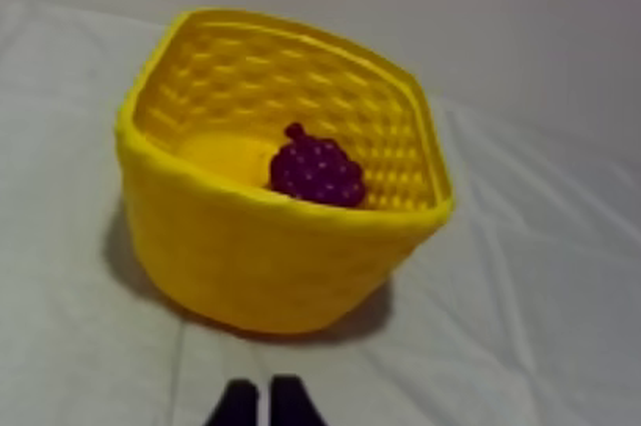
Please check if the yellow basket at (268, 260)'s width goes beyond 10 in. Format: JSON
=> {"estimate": false}
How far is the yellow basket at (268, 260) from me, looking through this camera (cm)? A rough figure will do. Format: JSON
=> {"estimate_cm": 29}
